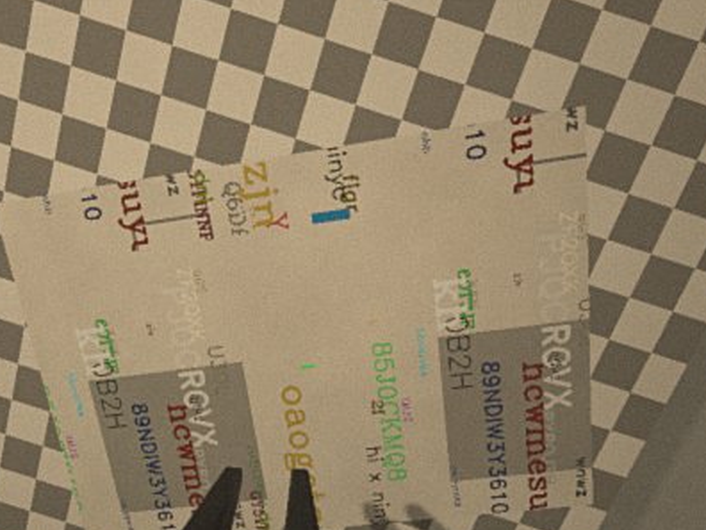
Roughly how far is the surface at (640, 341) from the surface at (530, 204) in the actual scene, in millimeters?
93 millimeters
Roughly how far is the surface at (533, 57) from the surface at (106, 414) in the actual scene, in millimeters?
285 millimeters
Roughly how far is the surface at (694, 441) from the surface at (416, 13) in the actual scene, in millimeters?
1243 millimeters
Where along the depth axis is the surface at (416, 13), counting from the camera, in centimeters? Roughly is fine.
19 centimeters
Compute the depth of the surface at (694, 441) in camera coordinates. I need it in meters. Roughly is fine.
1.01 meters
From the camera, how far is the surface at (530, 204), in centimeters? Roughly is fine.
21 centimeters
